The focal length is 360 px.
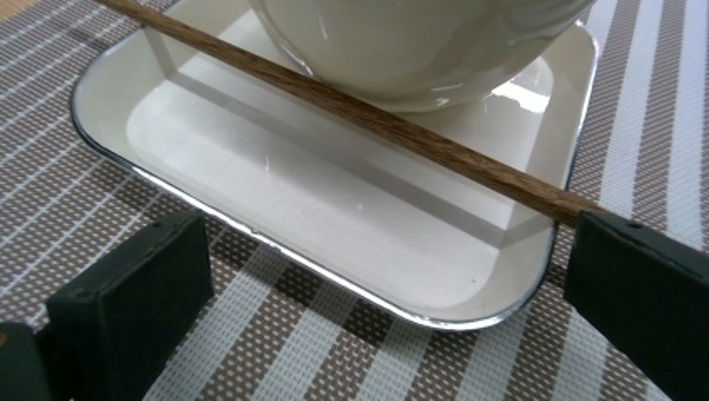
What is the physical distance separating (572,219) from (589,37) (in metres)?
0.093

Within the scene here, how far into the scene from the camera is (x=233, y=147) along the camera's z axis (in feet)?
0.410

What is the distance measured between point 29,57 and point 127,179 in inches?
3.01

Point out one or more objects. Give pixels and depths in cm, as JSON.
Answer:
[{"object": "striped placemat", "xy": [659, 107], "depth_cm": 15.3}, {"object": "white tray", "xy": [276, 208], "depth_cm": 11.5}, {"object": "wooden chopstick", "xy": [402, 132], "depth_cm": 10.4}, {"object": "bowl", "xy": [418, 42], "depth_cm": 8.5}]

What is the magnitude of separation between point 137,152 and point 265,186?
1.75 inches

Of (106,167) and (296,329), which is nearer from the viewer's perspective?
(296,329)

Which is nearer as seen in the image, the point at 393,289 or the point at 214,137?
the point at 393,289

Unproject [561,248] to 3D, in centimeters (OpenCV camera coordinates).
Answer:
(6.7, 1.5, 11.6)

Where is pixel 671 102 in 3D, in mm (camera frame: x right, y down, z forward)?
(137, -42, 155)

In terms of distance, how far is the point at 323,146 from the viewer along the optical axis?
12.8 centimetres

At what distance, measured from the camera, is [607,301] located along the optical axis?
75 millimetres

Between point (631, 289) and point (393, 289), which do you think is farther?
point (393, 289)

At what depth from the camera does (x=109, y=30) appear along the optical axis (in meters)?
0.153

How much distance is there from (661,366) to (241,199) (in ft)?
0.356

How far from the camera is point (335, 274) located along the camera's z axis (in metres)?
0.088

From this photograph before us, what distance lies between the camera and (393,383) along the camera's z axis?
0.093 meters

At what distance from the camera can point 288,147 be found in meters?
0.127

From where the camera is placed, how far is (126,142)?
121mm
